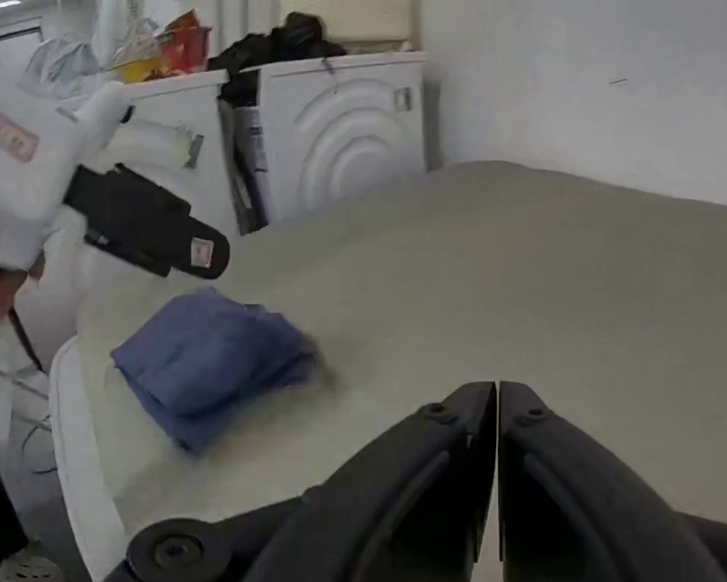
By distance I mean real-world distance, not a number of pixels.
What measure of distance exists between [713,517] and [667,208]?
734mm

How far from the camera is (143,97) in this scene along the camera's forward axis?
75.5cm

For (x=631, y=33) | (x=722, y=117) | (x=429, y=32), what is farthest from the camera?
(x=429, y=32)

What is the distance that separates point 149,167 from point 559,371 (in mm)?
834

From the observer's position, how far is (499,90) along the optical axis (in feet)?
3.690

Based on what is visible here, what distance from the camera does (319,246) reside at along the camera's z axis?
0.785 meters

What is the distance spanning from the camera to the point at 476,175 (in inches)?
42.90

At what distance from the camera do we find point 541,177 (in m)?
1.022

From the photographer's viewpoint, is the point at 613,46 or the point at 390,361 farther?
the point at 613,46

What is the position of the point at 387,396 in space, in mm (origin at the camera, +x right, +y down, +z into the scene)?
(21, 106, 429)

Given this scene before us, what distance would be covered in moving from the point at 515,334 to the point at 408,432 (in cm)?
42.0

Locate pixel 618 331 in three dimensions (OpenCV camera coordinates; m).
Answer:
(0.288, 0.059, 0.433)

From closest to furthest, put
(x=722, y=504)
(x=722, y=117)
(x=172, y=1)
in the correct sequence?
(x=722, y=504) < (x=722, y=117) < (x=172, y=1)

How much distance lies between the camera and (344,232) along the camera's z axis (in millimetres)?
835

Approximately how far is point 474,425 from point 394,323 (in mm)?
450

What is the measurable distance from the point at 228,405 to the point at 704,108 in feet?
3.551

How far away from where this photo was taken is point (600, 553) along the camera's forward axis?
1.94 inches

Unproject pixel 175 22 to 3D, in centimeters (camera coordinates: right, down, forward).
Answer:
(-47.1, -55.3, 79.4)

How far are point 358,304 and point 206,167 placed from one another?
541 mm

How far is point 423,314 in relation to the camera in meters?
0.547

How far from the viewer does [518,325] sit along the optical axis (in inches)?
19.24

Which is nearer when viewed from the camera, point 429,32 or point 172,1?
point 429,32

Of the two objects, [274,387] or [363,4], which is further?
[363,4]
